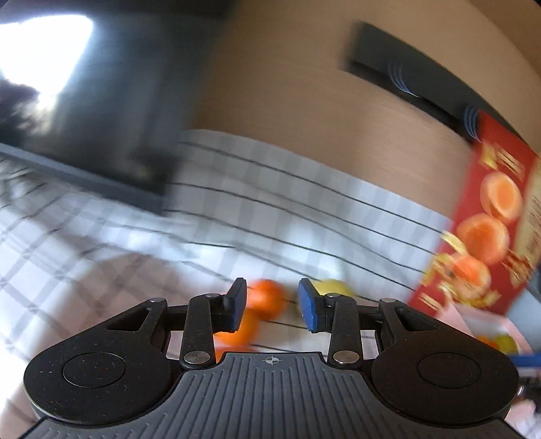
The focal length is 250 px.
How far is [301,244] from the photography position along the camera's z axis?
1.024 feet

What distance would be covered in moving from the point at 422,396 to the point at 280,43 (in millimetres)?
382

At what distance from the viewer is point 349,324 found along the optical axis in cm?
7.4

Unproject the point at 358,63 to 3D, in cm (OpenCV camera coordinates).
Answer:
(12.4, -22.4, 28.9)

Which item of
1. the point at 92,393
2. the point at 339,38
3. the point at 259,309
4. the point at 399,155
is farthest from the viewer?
the point at 399,155

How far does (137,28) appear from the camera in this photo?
6.44 inches

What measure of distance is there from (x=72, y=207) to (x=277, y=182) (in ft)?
0.994

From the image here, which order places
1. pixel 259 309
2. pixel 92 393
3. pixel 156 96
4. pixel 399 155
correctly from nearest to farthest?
1. pixel 92 393
2. pixel 156 96
3. pixel 259 309
4. pixel 399 155

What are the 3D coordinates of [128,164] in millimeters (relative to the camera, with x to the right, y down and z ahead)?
(-131, -53, 202)

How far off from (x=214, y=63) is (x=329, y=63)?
160mm

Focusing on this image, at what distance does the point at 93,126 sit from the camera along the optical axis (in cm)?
19.0

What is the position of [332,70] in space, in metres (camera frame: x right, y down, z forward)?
(0.086, -0.212, 0.300)

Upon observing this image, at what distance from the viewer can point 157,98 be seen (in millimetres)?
187

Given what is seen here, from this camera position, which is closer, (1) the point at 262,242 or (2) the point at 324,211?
(1) the point at 262,242

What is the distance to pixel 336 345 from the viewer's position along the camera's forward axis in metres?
0.066

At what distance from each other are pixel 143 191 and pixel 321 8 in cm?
34.5

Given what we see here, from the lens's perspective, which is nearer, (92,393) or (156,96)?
(92,393)

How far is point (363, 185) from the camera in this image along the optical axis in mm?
355

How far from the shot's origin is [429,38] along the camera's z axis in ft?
0.859

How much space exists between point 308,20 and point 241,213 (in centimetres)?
29.5

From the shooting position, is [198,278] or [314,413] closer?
[314,413]

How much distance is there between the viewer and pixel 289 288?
0.957 ft

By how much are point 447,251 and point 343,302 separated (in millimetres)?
332
